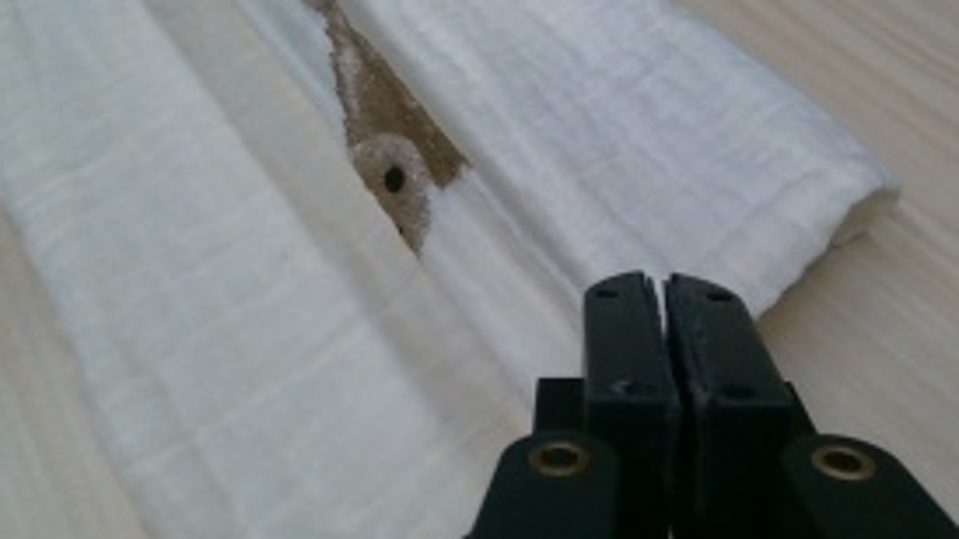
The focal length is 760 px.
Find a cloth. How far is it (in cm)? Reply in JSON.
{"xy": [316, 358], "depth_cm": 16.2}
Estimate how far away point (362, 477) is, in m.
0.149
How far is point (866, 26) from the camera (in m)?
0.207
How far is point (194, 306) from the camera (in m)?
0.169
